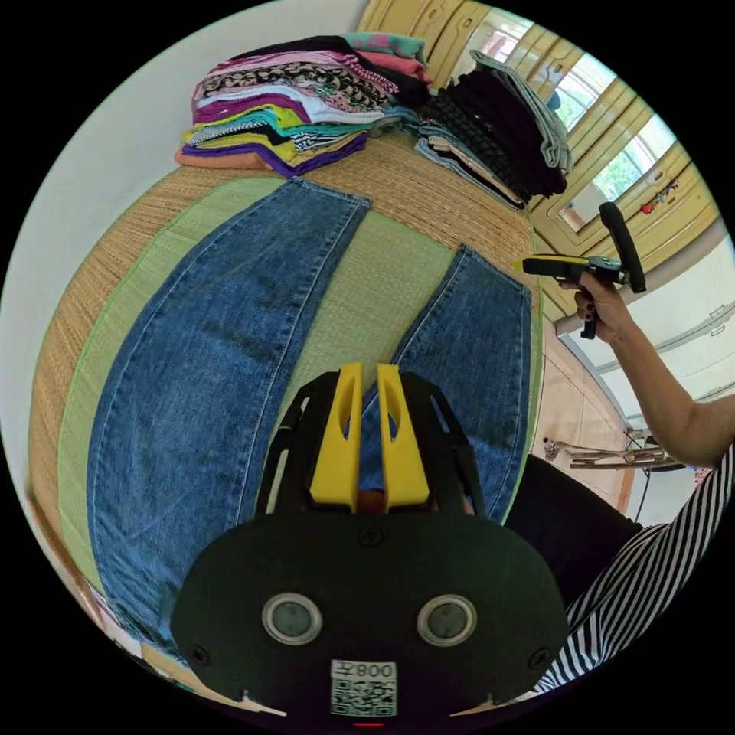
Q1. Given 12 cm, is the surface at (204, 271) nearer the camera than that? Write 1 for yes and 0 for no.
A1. 0

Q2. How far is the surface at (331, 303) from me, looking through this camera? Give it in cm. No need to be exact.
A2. 31 cm

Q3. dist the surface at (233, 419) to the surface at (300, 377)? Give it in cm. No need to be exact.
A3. 11 cm

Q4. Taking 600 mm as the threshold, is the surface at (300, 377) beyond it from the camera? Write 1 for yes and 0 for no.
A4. 0

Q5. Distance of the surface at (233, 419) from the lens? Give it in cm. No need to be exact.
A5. 24 cm

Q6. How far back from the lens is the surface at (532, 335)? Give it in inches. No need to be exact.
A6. 15 in

